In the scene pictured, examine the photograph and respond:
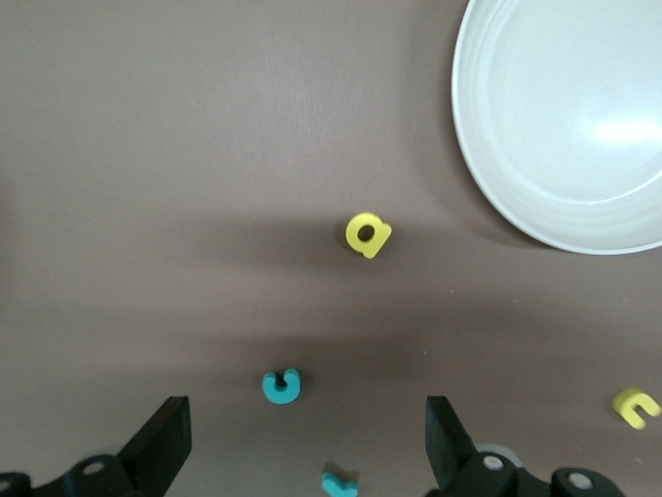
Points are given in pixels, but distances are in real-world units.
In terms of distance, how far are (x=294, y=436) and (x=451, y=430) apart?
7.60 inches

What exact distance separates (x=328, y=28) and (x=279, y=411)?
250 millimetres

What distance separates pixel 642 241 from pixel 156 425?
0.285 meters

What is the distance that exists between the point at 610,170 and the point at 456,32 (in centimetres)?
13.1

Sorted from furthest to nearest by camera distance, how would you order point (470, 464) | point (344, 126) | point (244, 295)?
point (244, 295), point (344, 126), point (470, 464)

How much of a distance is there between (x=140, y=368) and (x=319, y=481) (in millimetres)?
154

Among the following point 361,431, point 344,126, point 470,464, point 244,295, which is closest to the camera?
point 470,464

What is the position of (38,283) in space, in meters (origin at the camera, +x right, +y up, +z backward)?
(-0.192, -0.020, -0.258)

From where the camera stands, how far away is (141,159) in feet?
0.799

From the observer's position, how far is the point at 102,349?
26.9cm

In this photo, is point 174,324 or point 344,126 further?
point 174,324

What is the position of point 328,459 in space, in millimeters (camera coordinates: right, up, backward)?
(-4, -151, -292)

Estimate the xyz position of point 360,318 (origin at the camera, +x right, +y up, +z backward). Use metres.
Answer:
(0.018, -0.044, -0.270)

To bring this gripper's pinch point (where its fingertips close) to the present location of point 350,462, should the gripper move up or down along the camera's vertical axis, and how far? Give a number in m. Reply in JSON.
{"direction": "down", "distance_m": 0.092}

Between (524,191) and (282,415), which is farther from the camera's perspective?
(282,415)

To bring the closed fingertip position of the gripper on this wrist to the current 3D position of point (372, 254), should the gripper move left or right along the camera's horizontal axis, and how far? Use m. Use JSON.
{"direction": "right", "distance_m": 0.034}

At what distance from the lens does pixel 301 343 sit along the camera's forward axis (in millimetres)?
272

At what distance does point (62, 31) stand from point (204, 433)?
0.880 ft

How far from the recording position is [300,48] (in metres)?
0.233

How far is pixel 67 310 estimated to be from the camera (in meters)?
0.262

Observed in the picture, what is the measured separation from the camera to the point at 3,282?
10.11 inches

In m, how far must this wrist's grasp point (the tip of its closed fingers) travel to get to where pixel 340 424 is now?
0.136

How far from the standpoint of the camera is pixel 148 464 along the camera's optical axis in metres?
0.117

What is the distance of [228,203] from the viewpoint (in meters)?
0.251

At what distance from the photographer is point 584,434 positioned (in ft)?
0.969

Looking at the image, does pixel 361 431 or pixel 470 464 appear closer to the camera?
pixel 470 464

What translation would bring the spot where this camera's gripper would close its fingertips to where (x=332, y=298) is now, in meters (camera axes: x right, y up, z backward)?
(0.009, 0.032, -0.102)
